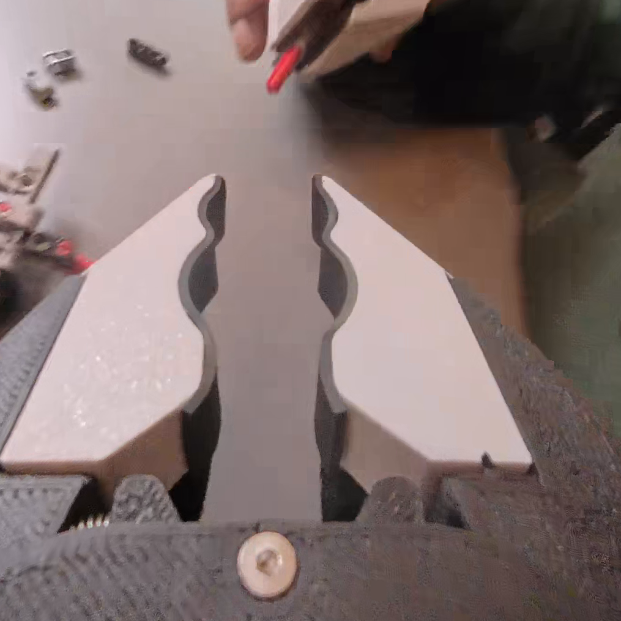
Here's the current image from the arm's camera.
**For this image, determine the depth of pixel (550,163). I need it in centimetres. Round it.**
Pixel (550,163) sits about 35 centimetres away.

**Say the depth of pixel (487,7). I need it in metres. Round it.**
Looks like 0.31 metres.

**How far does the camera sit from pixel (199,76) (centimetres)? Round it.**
The camera is 26 centimetres from pixel (199,76).

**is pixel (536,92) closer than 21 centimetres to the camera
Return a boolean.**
False

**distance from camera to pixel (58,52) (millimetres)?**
It's roughly 220 millimetres from the lens.

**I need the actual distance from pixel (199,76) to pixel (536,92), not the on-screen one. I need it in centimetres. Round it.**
Close to 27 centimetres.

